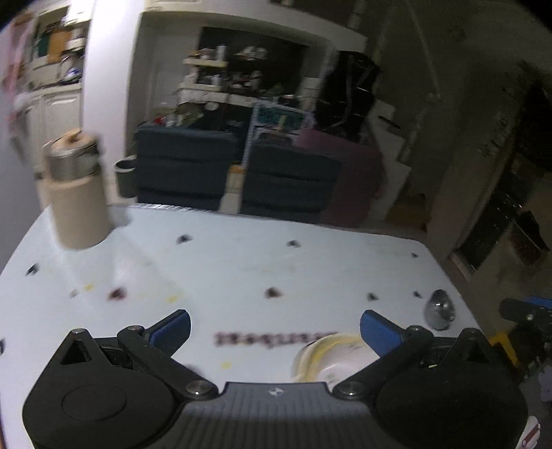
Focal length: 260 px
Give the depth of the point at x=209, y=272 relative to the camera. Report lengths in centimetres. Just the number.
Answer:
48.7
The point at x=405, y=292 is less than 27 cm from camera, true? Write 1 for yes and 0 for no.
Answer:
0
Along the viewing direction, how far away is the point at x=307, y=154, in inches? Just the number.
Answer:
36.1
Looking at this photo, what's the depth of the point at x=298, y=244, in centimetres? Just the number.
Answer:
62.6
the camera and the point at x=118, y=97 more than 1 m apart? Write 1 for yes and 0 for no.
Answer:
1
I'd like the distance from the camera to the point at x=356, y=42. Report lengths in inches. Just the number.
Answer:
54.6
